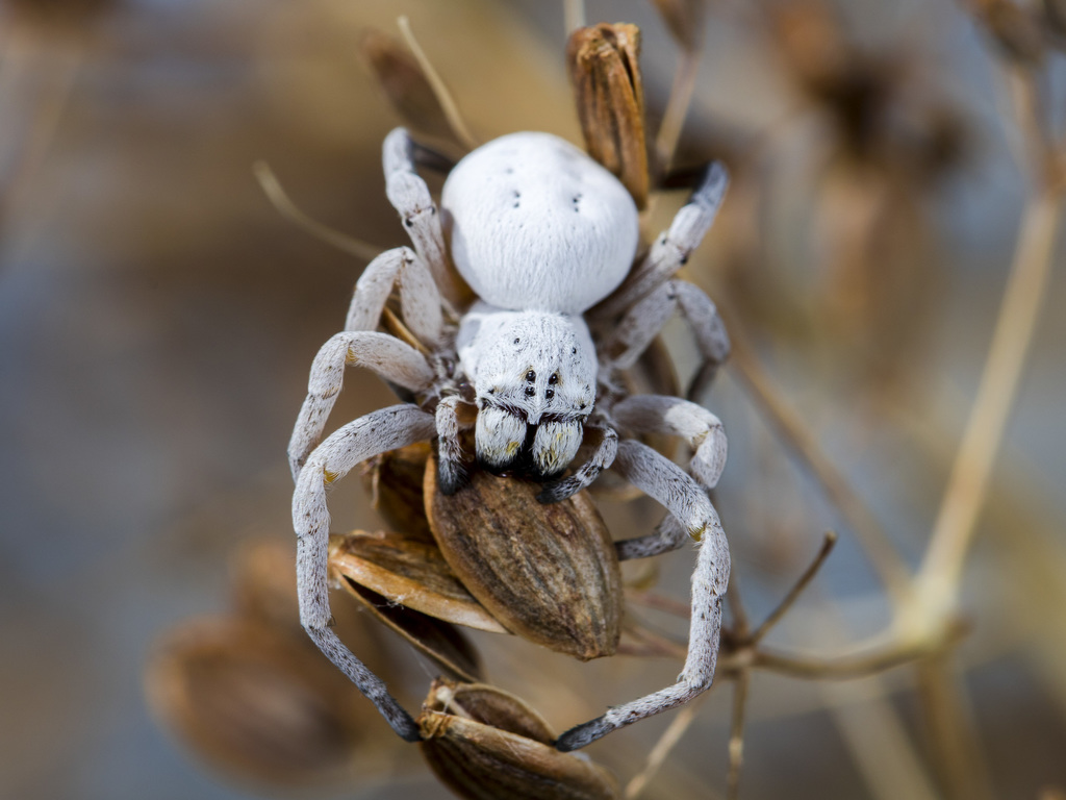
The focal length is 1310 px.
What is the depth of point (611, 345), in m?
0.04
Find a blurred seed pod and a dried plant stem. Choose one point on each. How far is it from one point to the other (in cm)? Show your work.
Blurred seed pod: pixel (269, 684), depth: about 4.9 cm
Dried plant stem: pixel (991, 403), depth: about 5.2 cm
Offset in the image plane: about 3.0 cm
Depth offset = 5.2 - 4.9 = 0.3 cm
Straight-line distance = sqrt(offset in the image plane^2 + depth offset^2) = sqrt(3.0^2 + 0.3^2) = 3.0 cm
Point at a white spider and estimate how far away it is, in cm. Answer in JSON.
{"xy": [524, 368], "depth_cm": 3.8}
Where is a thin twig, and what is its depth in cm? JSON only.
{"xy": [817, 467], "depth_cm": 4.7}
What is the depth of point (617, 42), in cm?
3.8
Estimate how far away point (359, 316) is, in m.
0.04
